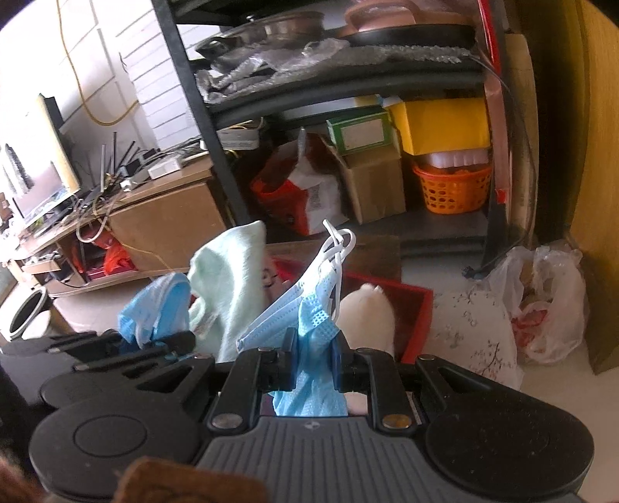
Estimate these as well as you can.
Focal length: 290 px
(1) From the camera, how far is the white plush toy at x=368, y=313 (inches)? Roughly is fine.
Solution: 8 in
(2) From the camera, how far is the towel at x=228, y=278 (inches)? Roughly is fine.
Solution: 11 in
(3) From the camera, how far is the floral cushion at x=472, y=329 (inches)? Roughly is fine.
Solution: 11 in
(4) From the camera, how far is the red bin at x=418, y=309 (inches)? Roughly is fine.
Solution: 11 in
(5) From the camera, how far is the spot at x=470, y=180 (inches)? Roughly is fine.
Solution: 22 in
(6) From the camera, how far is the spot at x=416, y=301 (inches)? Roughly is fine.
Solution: 11 in
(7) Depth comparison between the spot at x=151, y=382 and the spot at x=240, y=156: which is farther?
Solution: The spot at x=240, y=156
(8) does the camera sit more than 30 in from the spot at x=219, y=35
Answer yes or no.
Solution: No
